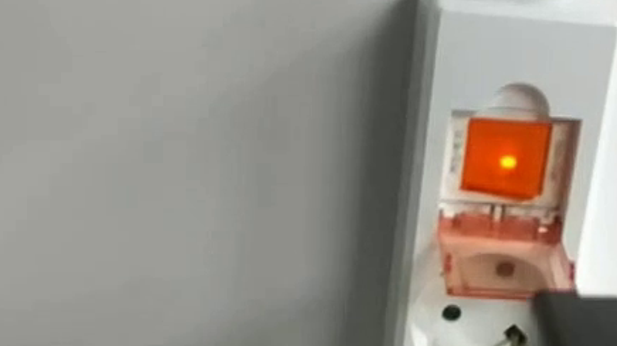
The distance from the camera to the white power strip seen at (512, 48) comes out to 9.8 inches.
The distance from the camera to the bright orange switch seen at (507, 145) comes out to 10.4 inches.
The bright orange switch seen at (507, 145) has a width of 0.8 inches.
